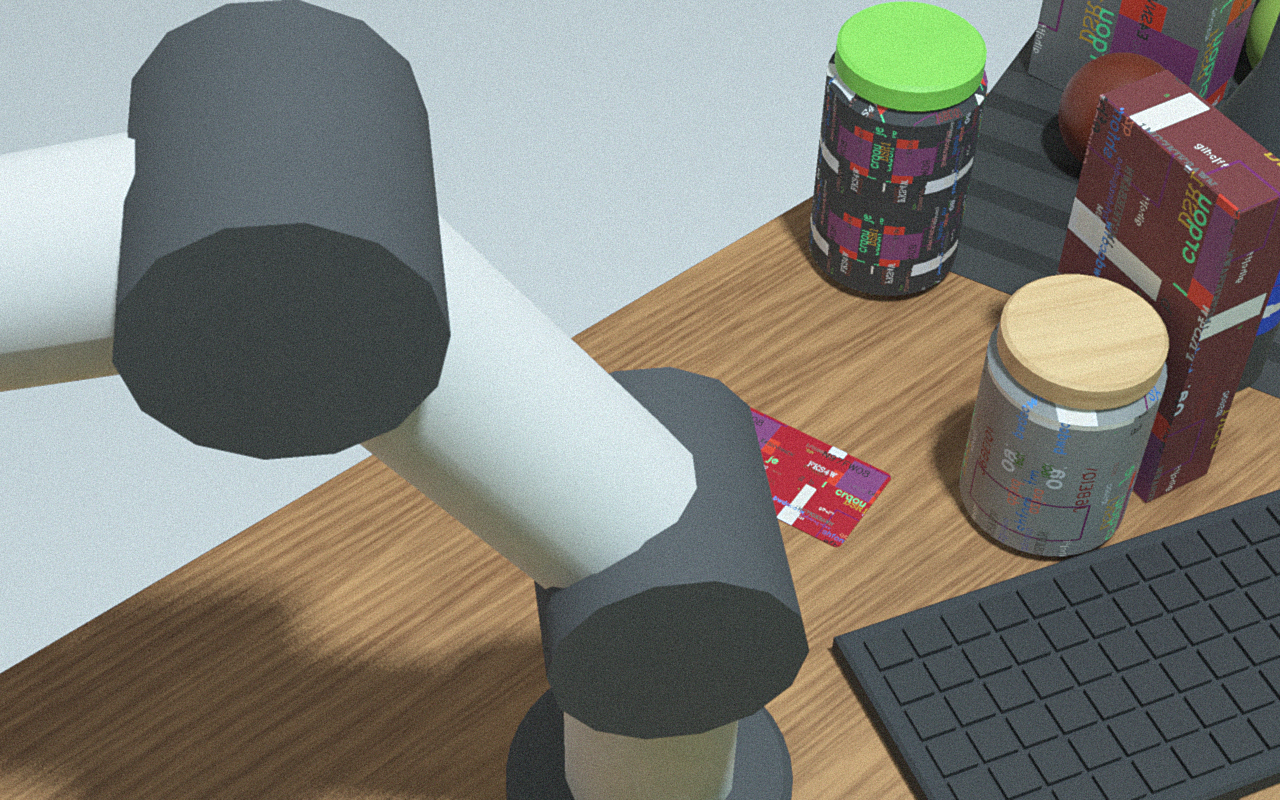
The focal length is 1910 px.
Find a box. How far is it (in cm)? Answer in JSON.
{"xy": [1180, 252], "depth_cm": 81.7}
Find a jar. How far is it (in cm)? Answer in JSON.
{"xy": [897, 147], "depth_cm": 92.3}
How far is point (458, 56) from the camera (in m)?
2.457
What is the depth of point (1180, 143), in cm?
80.4
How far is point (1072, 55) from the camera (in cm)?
110.4
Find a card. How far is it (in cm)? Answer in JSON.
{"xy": [816, 481], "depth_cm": 91.3}
